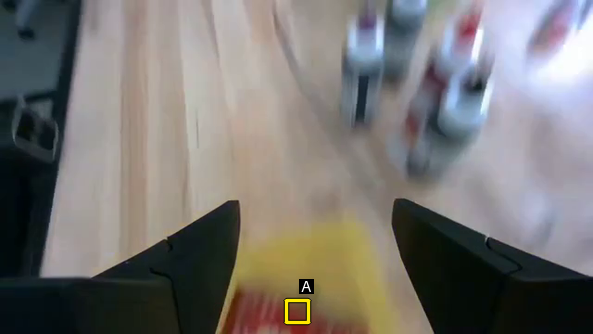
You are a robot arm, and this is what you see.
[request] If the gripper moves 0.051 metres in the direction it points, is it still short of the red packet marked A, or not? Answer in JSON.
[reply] {"value": true}
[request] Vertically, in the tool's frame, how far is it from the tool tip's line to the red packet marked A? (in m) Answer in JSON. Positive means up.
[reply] {"up_m": -0.134}
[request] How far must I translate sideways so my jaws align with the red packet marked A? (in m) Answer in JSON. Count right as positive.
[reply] {"right_m": -0.009}
